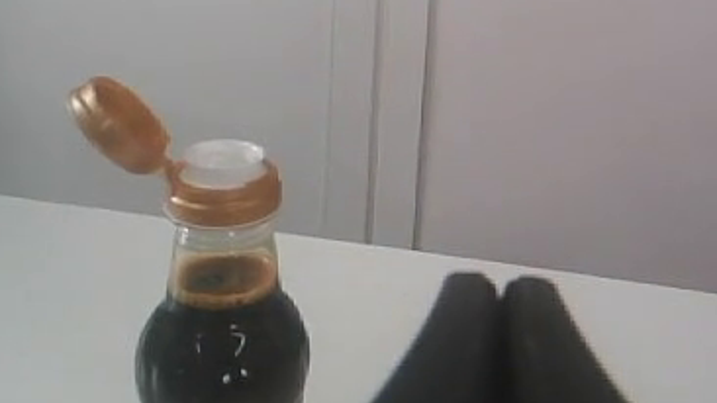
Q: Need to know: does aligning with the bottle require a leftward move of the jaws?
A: Yes
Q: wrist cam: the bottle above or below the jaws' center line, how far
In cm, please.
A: down by 16.2
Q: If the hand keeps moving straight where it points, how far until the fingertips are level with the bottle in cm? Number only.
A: 19.9
